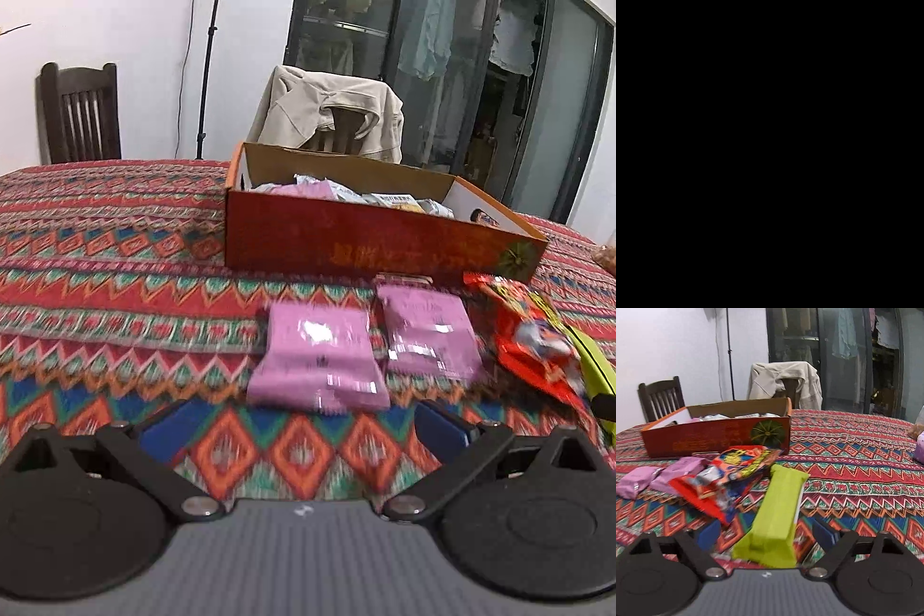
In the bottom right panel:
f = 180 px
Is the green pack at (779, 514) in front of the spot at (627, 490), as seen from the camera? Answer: Yes.
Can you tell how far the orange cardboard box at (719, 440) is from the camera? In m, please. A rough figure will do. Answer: 0.30 m.
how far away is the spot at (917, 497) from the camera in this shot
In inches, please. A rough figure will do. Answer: 7 in.
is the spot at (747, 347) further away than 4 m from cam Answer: No.
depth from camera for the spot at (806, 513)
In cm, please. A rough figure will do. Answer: 18 cm.
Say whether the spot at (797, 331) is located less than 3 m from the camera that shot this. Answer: Yes.
